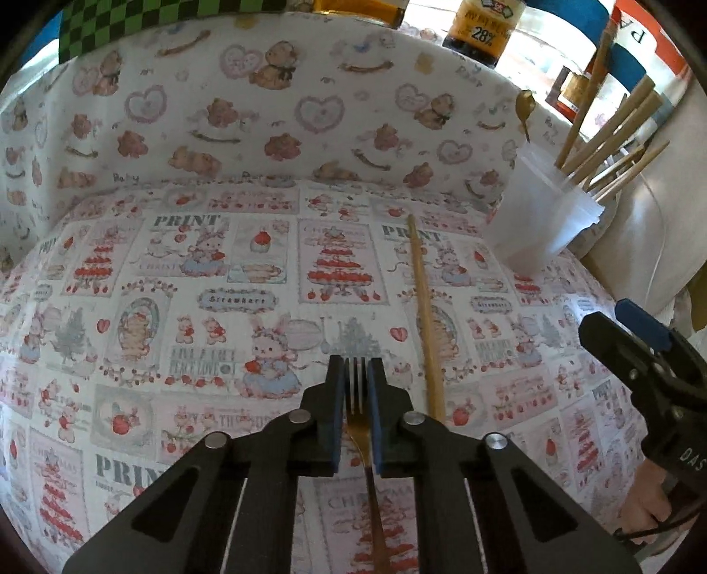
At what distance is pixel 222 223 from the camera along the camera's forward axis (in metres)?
0.171

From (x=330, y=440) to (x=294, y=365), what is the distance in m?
0.061

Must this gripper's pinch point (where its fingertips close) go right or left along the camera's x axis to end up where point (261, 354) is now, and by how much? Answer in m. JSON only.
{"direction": "left", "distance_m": 0.044}

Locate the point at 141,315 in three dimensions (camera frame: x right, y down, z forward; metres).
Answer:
(-0.118, 0.011, 0.118)

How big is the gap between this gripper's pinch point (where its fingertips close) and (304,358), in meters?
0.024

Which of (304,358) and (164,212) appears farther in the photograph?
(164,212)

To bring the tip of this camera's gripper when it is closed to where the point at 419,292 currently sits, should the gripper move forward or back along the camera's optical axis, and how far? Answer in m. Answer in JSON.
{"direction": "forward", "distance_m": 0.044}

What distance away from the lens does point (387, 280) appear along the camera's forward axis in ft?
0.574

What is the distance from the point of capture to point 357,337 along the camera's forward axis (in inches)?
5.73

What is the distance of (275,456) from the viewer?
0.199ft

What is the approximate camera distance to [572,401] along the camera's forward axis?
151 millimetres

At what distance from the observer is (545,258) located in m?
0.203

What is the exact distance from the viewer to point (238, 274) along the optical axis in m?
0.151

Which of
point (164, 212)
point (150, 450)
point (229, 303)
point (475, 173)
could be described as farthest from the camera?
point (475, 173)

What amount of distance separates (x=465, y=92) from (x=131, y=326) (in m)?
0.293

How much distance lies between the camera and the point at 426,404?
0.430 feet

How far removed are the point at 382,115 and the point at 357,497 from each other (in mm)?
249

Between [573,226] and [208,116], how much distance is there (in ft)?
0.964

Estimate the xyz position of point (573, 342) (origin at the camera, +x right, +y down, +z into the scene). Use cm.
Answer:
(20.9, 4.5, 18.9)

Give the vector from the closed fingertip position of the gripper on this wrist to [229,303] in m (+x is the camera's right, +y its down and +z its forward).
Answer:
(-0.067, -0.030, 0.008)

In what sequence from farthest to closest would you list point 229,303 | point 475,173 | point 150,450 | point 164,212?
point 475,173
point 164,212
point 229,303
point 150,450

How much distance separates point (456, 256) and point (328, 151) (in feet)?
0.449

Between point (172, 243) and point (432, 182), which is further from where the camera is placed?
point (432, 182)

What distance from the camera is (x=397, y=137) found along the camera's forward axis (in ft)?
0.662

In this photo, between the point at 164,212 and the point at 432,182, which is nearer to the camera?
the point at 164,212

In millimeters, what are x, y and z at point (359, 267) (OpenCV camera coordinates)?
(5, -18, 176)

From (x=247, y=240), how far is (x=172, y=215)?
0.232ft
